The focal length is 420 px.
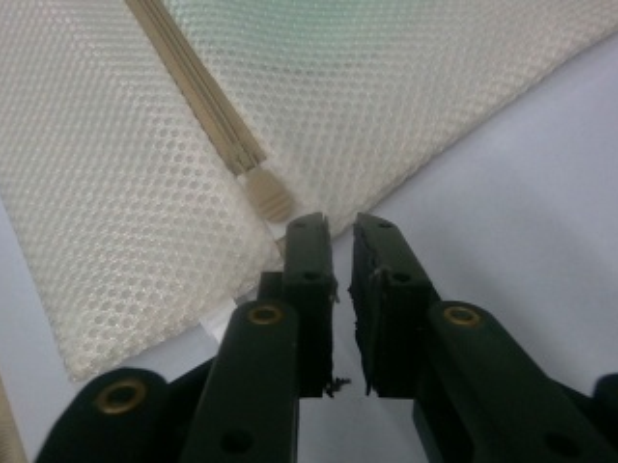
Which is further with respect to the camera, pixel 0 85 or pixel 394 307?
pixel 0 85

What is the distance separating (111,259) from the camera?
0.144 meters

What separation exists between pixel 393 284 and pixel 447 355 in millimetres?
15

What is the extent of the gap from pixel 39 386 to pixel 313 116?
13.4cm

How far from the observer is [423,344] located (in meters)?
0.074

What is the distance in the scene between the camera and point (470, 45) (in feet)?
0.552

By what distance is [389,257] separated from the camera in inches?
3.26

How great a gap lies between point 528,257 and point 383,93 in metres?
0.079

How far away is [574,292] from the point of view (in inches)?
5.49

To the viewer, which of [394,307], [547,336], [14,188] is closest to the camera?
[394,307]

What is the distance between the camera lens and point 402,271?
7.8 centimetres

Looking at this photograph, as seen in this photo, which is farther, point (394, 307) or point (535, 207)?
point (535, 207)

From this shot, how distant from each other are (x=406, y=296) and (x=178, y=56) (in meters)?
0.147

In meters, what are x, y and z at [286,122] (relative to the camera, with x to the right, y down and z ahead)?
(-0.008, -0.041, 0.158)

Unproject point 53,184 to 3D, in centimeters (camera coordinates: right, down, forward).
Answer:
(-9.9, -1.8, 15.9)

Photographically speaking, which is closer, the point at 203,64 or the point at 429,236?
the point at 429,236

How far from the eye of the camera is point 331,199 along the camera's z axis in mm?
148

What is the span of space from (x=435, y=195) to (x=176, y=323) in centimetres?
9.9

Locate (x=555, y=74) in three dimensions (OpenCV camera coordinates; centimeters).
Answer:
(9.7, -6.2, 16.8)

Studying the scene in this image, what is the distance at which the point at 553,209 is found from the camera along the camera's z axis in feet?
0.490

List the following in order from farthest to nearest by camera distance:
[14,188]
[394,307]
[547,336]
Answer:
1. [14,188]
2. [547,336]
3. [394,307]

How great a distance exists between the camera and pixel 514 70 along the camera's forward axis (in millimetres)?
163
